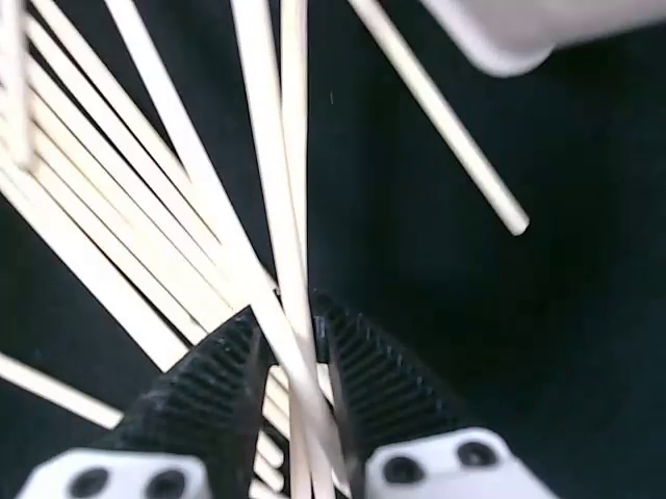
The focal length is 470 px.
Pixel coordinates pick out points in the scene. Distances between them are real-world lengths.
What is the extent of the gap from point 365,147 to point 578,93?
0.239 ft

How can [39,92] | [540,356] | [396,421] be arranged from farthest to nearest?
[540,356], [39,92], [396,421]

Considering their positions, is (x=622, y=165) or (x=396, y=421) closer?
(x=396, y=421)

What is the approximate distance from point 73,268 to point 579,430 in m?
0.196

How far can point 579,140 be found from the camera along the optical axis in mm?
161

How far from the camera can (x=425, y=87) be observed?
0.151 m

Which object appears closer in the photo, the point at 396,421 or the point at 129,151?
the point at 396,421

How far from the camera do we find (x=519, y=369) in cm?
17.8

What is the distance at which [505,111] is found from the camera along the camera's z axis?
0.512 feet

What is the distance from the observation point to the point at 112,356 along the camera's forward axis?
160 millimetres

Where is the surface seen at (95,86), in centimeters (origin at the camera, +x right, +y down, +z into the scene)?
(-7.0, -4.7, 14.4)

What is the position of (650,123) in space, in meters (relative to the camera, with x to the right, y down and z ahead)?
(0.111, -0.041, 0.162)

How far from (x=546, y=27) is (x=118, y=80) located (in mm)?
123

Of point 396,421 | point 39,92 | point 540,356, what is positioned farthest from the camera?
point 540,356

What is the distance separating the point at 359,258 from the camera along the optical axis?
16.2cm

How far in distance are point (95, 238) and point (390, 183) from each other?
9.7cm

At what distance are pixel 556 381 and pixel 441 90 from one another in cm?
11.7

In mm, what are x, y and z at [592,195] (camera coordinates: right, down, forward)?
(93, -16, 166)

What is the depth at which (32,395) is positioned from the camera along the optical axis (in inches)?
6.32

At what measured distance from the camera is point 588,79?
157 mm

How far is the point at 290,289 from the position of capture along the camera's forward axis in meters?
0.124
